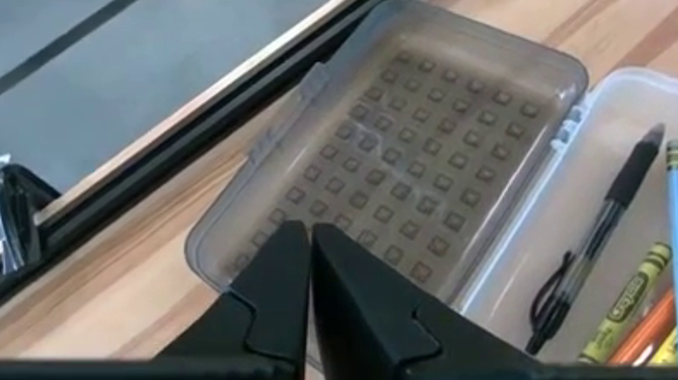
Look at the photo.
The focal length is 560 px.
Prompt: What offset, measured in the gripper's frame, separates the fingertips from the orange pencil near (651, 330)? I need it in centimetres.
Response: 16.5 cm right, 10.4 cm down and 11.2 cm forward.

Prompt: Please report the distance between the fingertips and the blue pencil near (675, 148). I need it in centimetres.
Response: 27.1 cm.

